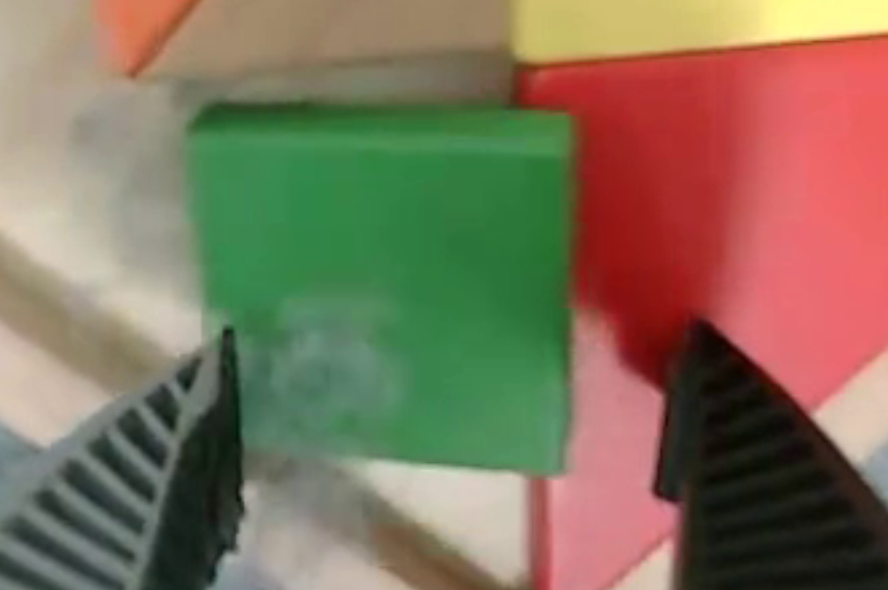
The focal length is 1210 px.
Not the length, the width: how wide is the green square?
36 millimetres wide.

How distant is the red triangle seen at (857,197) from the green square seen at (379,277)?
Looks like 48 millimetres.

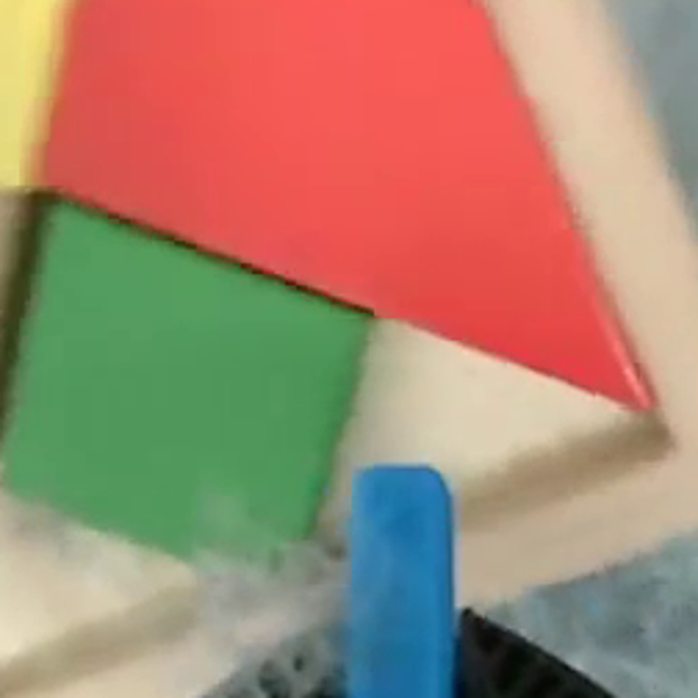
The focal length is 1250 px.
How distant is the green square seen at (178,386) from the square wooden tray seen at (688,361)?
Looks like 56 millimetres.

